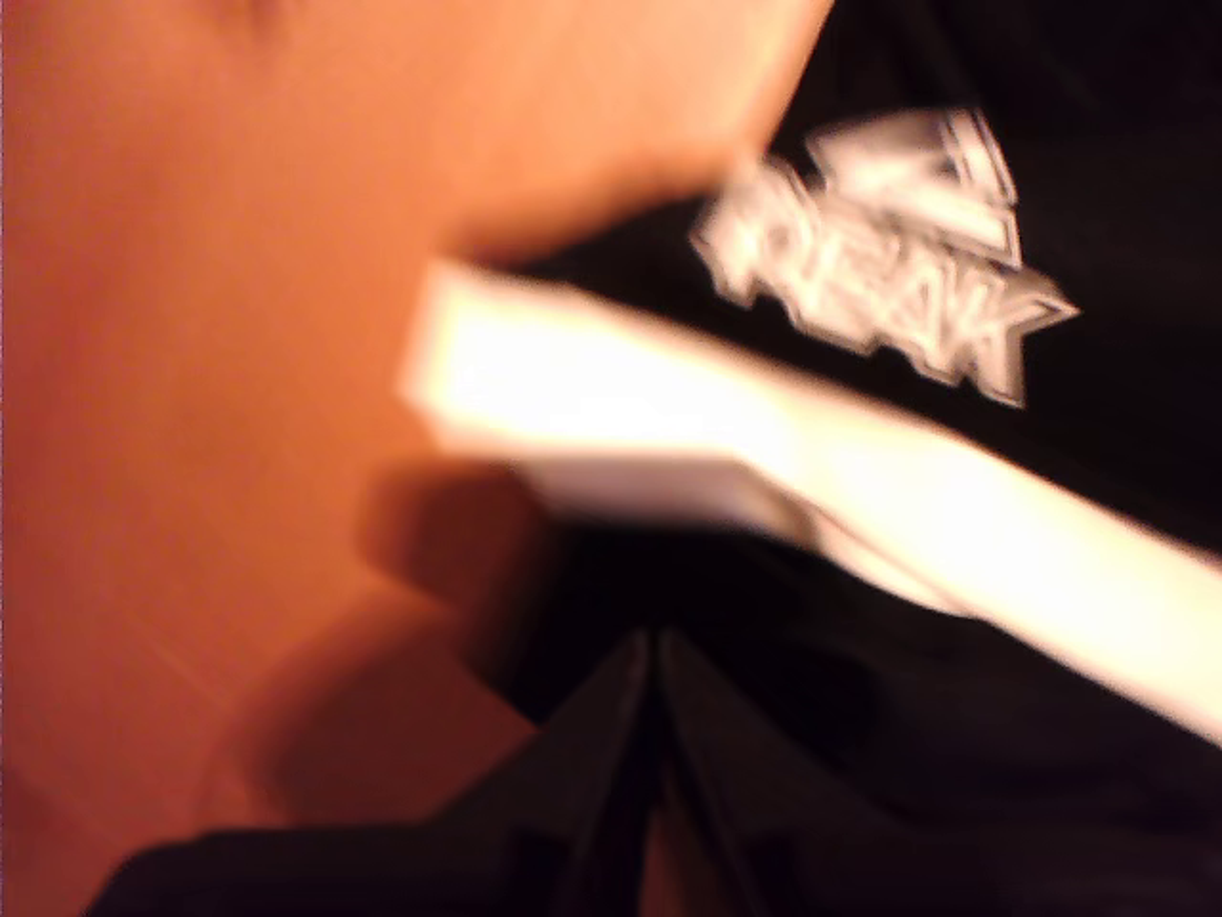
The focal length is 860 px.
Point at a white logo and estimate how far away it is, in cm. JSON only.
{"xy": [898, 251], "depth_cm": 15.7}
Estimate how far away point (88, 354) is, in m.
0.206
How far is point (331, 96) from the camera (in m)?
0.179
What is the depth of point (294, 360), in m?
0.193
